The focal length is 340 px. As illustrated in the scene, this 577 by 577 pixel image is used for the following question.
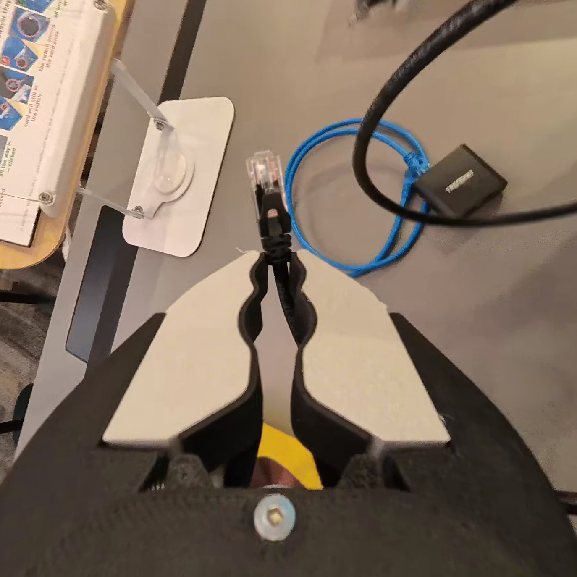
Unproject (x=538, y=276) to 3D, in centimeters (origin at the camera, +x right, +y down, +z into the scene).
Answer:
(20.0, -1.0, 27.7)

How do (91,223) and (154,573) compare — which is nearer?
(154,573)

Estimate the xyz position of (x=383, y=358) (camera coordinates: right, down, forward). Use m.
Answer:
(0.022, 0.016, 0.081)

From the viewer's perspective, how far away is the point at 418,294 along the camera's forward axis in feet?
1.040

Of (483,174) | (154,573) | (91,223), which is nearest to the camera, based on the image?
(154,573)

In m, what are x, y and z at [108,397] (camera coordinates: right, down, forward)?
(-0.038, 0.023, 0.070)

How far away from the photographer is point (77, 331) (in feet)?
1.819

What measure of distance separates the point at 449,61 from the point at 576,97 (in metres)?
0.112

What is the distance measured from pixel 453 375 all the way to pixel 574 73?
344 millimetres

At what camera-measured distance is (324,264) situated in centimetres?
11.5

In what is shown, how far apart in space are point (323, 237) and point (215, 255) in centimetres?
14.9

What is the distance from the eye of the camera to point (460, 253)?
1.000 feet

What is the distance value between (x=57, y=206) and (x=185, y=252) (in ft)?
0.535

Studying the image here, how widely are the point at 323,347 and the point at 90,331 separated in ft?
1.843

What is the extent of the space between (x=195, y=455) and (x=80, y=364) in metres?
0.583

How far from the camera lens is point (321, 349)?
0.083 m

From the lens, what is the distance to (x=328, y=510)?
0.166 ft

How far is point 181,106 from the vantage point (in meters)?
0.492

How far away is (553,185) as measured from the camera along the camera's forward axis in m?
0.279

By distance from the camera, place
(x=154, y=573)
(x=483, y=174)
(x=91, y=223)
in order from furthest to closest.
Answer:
1. (x=91, y=223)
2. (x=483, y=174)
3. (x=154, y=573)

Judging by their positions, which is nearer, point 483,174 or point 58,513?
point 58,513

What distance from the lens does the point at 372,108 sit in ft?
0.518
